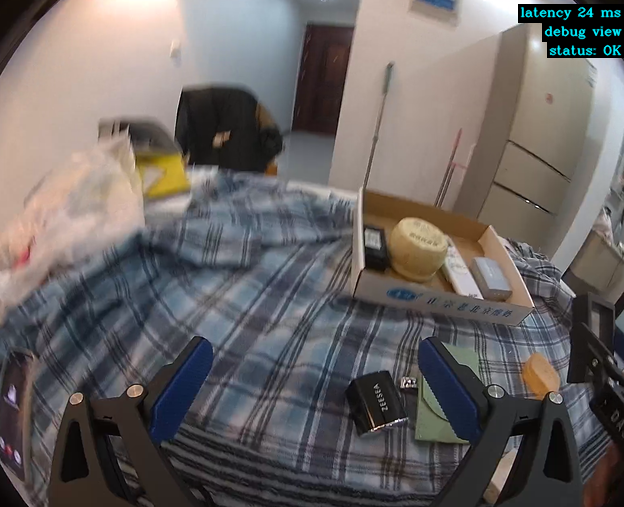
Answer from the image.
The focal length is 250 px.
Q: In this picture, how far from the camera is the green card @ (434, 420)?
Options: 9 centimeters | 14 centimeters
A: 14 centimeters
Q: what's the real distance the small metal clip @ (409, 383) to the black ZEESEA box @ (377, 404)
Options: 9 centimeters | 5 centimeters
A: 5 centimeters
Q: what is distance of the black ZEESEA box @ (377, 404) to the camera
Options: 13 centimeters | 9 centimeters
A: 13 centimeters
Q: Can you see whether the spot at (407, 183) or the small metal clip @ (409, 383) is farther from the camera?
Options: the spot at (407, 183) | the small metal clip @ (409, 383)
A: the spot at (407, 183)
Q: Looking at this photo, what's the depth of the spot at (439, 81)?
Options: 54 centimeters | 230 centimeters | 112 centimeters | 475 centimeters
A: 112 centimeters
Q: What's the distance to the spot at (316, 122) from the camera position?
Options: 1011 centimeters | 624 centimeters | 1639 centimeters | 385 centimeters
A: 385 centimeters
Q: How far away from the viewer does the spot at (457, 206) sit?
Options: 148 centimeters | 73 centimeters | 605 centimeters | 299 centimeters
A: 148 centimeters
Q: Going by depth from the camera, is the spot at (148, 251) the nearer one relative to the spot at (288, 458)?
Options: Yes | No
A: No
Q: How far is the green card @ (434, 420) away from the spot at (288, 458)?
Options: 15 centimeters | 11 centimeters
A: 11 centimeters
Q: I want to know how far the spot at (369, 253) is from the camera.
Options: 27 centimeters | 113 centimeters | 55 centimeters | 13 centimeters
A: 27 centimeters
